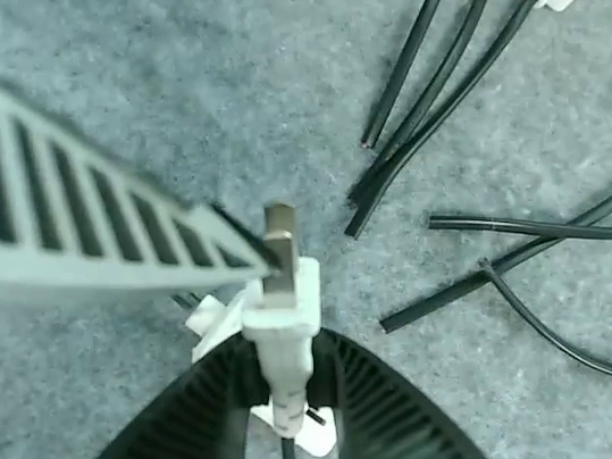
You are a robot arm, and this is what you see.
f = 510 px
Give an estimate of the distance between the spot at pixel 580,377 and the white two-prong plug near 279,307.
13.0 centimetres
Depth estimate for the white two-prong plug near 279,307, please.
10.2 centimetres
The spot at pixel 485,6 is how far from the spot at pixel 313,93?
7.7 centimetres
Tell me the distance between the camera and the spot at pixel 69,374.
16.1 centimetres
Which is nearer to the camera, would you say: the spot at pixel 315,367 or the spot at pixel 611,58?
the spot at pixel 315,367
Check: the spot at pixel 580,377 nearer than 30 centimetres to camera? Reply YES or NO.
YES
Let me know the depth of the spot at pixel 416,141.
17.9 centimetres
